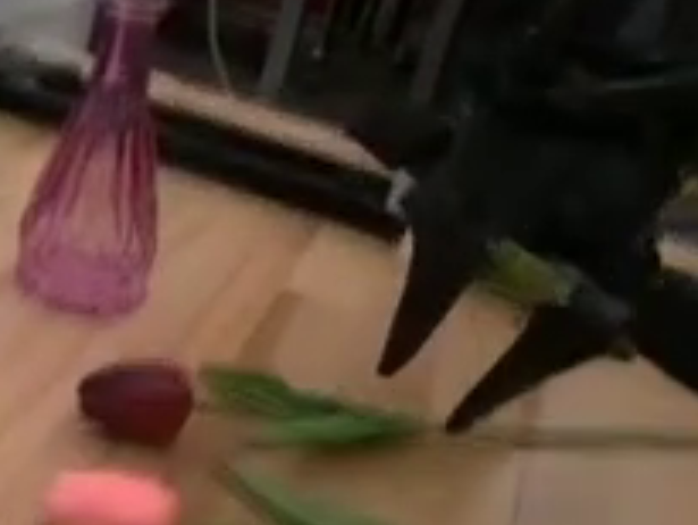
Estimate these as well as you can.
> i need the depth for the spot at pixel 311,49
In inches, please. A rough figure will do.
roughly 132 in
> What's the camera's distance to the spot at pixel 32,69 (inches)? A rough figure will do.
roughly 30 in
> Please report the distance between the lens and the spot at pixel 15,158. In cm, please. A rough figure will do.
roughly 68 cm
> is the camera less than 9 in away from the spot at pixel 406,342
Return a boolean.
false
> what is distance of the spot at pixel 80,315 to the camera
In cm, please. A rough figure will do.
roughly 52 cm
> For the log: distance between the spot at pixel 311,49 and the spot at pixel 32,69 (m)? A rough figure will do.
roughly 2.64 m
